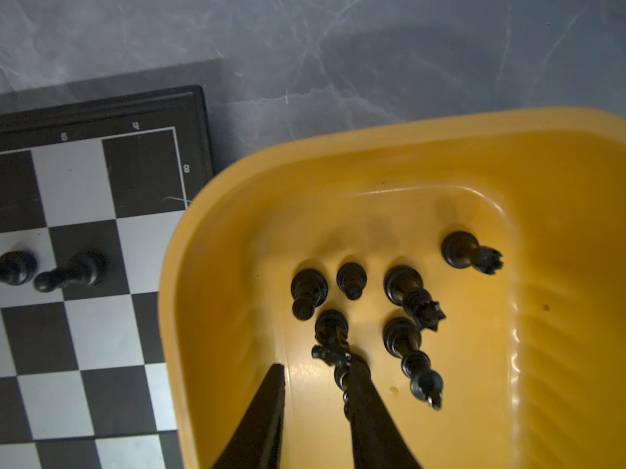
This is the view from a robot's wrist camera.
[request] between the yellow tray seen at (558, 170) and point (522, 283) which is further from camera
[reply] Point (522, 283)
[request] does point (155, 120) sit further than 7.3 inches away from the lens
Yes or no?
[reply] No
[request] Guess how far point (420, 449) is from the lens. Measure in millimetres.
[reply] 154 millimetres
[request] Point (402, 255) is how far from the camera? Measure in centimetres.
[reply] 13.8 centimetres
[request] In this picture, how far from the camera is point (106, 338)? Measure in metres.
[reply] 0.137 metres
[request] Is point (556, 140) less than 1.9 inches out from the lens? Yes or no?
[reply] No
